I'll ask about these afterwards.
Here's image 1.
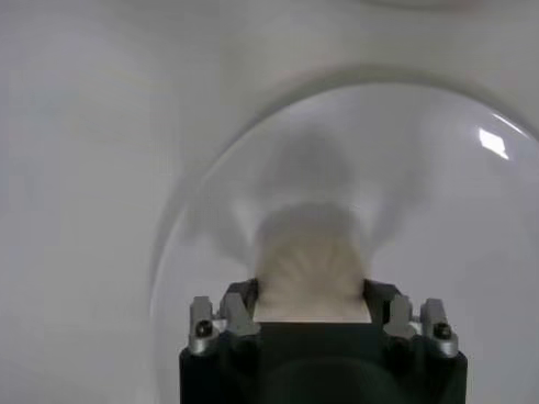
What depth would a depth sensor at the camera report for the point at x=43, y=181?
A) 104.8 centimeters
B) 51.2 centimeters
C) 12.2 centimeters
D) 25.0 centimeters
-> D)
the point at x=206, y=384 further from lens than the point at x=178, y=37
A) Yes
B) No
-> B)
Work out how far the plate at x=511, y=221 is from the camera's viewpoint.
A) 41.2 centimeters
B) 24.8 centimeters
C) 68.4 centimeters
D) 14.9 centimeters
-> B)
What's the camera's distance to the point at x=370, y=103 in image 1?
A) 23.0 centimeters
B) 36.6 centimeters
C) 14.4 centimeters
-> A)
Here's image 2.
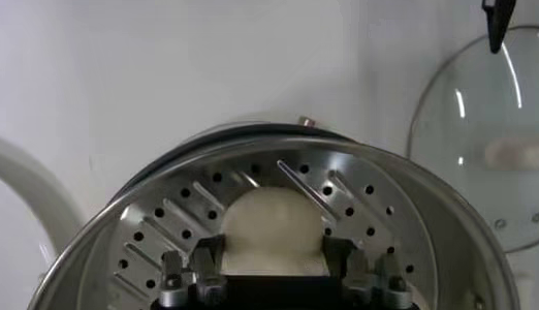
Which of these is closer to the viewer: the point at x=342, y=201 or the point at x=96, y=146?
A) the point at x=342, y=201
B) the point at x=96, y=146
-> A)
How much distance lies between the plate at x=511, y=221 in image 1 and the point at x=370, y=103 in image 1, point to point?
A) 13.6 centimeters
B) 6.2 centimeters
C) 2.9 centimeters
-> A)
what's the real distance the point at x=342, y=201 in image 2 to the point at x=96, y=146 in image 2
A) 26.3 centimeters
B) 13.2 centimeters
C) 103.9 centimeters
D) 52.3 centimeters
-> A)
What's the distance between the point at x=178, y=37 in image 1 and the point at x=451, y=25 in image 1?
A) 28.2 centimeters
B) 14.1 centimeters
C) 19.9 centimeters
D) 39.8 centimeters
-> C)
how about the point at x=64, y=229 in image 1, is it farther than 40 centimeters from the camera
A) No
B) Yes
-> A)
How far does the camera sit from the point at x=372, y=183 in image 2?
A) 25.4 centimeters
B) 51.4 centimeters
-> A)
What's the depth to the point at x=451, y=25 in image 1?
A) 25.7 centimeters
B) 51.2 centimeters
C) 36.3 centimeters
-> A)
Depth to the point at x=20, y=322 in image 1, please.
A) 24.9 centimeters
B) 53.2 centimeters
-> A)
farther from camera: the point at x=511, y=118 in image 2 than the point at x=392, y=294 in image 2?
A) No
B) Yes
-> B)
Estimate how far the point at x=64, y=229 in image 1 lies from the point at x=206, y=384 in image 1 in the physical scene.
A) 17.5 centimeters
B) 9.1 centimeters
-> A)
